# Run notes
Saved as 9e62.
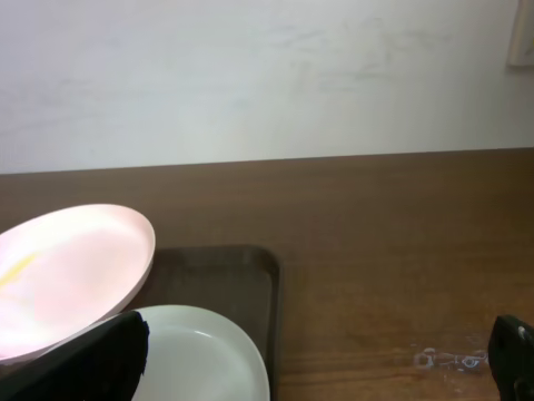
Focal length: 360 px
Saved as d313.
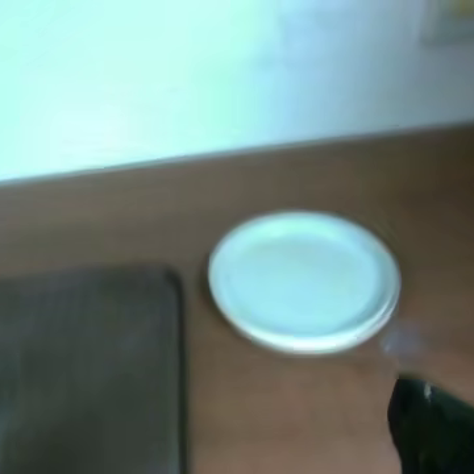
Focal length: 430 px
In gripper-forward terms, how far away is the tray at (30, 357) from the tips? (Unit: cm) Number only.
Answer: 26.6
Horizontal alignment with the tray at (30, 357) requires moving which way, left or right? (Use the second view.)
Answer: left
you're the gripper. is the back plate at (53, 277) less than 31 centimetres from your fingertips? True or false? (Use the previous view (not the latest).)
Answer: false
